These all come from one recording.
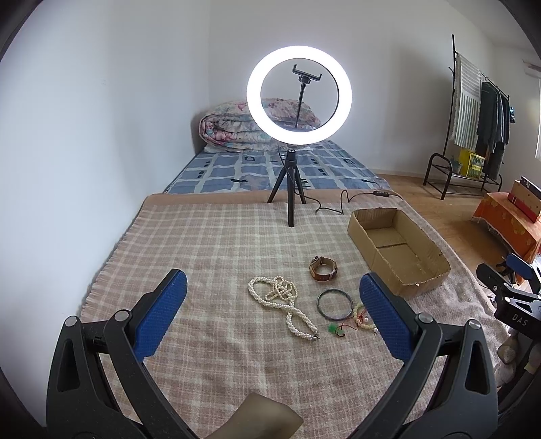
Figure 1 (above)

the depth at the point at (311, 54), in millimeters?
374
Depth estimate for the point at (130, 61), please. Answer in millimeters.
409
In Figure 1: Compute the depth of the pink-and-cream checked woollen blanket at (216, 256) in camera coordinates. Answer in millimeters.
453
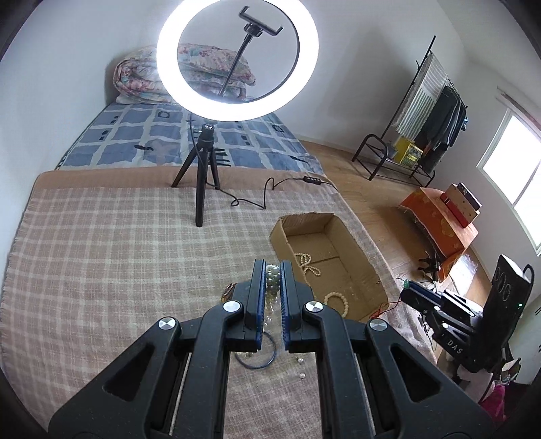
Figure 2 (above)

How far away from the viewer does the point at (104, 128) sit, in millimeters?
580
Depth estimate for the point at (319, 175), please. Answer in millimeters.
763
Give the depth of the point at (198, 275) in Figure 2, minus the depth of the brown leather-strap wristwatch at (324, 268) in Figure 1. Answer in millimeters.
-90
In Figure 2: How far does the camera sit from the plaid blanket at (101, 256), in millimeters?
280
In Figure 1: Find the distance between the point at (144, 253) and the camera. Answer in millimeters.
440
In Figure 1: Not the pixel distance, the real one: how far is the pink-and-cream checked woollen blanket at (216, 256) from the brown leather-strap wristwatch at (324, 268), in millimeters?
240
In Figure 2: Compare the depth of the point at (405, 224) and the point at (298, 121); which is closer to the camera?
point at (405, 224)
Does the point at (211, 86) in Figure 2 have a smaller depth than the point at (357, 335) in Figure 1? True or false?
False.
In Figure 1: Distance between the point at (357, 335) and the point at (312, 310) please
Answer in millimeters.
95
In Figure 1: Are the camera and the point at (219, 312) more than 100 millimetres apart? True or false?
True.
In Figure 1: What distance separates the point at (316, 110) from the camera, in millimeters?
1607
